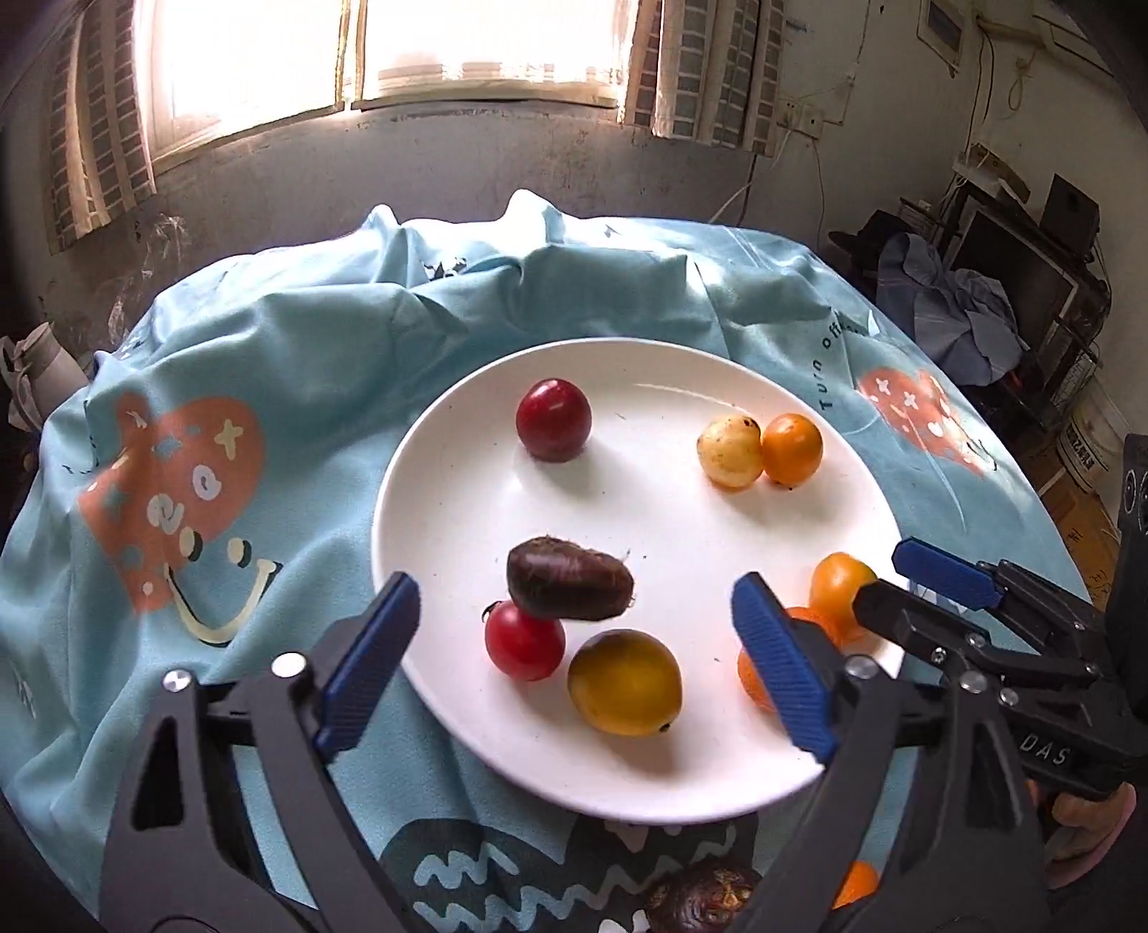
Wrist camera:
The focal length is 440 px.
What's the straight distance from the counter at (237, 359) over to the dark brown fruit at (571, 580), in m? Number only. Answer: 0.215
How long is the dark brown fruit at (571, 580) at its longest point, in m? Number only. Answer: 0.039
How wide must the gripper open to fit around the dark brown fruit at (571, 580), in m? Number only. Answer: 0.024
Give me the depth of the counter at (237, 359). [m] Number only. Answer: 0.188
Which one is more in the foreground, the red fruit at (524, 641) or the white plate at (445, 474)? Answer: red fruit
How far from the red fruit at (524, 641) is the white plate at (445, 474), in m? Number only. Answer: 0.093
